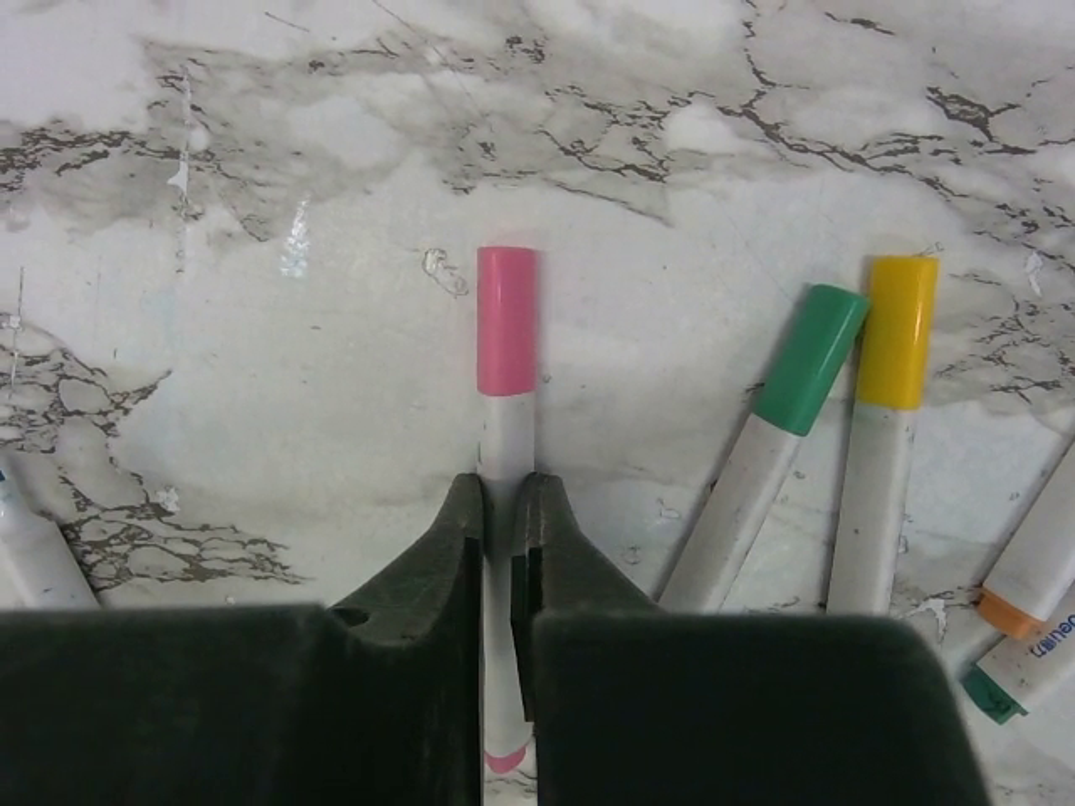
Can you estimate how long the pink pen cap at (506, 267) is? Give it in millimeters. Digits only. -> 30
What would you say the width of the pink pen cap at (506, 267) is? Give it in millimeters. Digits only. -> 12
